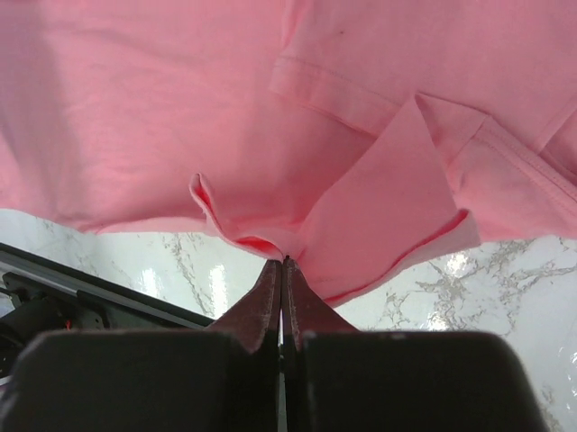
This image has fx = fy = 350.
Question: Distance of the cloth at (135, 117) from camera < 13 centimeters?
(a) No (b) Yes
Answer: (a) No

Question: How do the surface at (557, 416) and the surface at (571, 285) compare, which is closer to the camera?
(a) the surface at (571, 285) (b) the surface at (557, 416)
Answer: (a) the surface at (571, 285)

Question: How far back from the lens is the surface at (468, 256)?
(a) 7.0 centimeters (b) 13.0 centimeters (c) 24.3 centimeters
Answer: (c) 24.3 centimeters

